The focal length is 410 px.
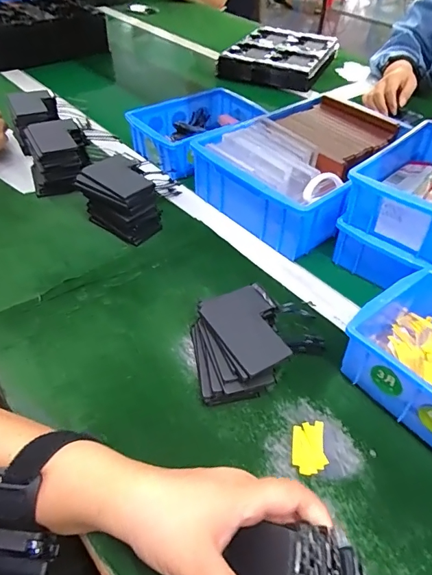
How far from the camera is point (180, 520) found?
0.776 ft

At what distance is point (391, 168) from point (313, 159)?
99mm

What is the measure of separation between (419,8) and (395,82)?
276 millimetres

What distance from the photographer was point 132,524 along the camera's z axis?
237 mm

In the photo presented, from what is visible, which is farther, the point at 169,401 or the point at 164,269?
the point at 164,269

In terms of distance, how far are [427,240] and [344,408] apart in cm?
18.3

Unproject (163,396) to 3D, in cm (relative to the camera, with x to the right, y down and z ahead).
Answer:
(-4.7, 9.8, 37.0)

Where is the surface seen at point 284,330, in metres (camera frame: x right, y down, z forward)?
(0.067, 0.042, 0.407)

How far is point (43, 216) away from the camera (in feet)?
1.808

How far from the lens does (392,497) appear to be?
1.041 feet

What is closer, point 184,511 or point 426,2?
point 184,511

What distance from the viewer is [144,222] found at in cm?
50.8

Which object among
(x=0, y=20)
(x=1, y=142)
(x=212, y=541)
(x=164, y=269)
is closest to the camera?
(x=212, y=541)

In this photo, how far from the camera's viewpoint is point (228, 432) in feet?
1.140

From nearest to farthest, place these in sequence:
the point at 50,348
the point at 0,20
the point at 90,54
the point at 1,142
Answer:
the point at 50,348
the point at 1,142
the point at 0,20
the point at 90,54

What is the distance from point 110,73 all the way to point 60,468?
959mm

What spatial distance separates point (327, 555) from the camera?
0.227 metres

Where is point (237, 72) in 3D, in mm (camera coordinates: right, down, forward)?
(48, -481, 927)

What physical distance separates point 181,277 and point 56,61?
802 millimetres

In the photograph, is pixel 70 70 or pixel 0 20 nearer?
pixel 0 20

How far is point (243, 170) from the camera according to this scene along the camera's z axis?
50.9 centimetres

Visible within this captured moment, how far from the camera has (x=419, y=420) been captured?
0.341m

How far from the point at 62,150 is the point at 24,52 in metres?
0.598
